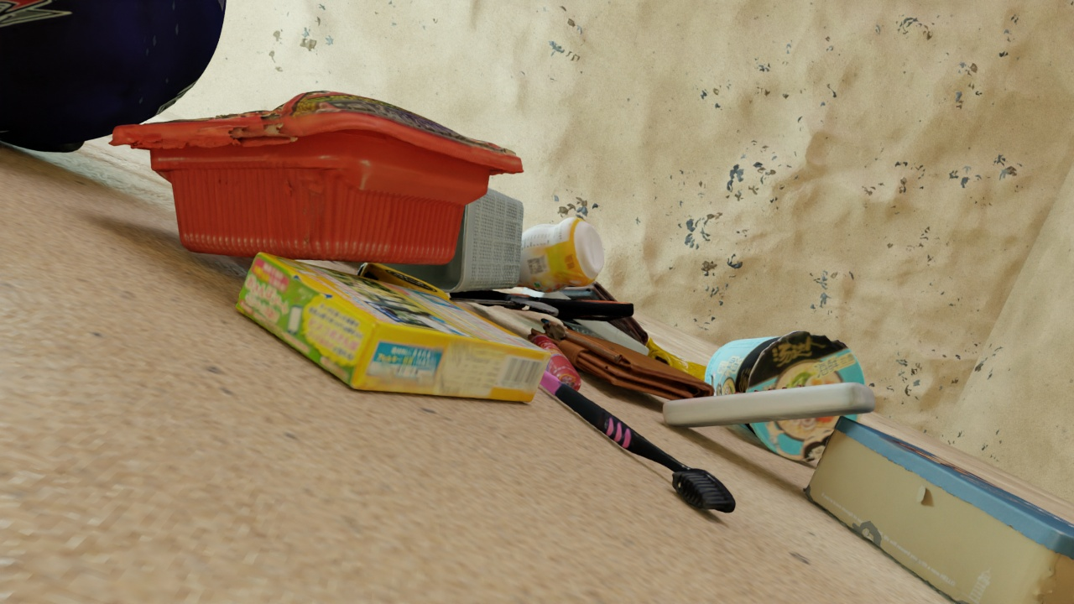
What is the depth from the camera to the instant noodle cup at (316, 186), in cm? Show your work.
Edges: (109, 142), (523, 163)
Real size across the view ≈ 23.3 cm
Size in pixels = sqrt((523 - 109)^2 + (163 - 142)^2) = 415 px
Focal length ≈ 770 px
Distance from the camera = focal length * real size / size in pixels = 770 * 23.3 / 415 = 43.2 cm
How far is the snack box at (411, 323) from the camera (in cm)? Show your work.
Edges: (236, 301), (540, 379)
Real size across the view ≈ 15.5 cm
Size in pixels = sqrt((540 - 236)^2 + (379 - 301)^2) = 314 px
Distance from the camera = focal length * real size / size in pixels = 770 * 15.5 / 314 = 38.0 cm
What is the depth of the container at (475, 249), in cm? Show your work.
Edges: (414, 277), (517, 199)
Real size across the view ≈ 10.7 cm
Size in pixels = sqrt((517 - 414)^2 + (277 - 199)^2) = 129 px
Distance from the camera = focal length * real size / size in pixels = 770 * 10.7 / 129 = 63.9 cm
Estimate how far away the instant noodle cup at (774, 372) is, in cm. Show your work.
Edges: (714, 352), (836, 424)
Real size across the view ≈ 12.8 cm
Size in pixels = sqrt((836 - 714)^2 + (424 - 352)^2) = 142 px
Distance from the camera = focal length * real size / size in pixels = 770 * 12.8 / 142 = 69.4 cm
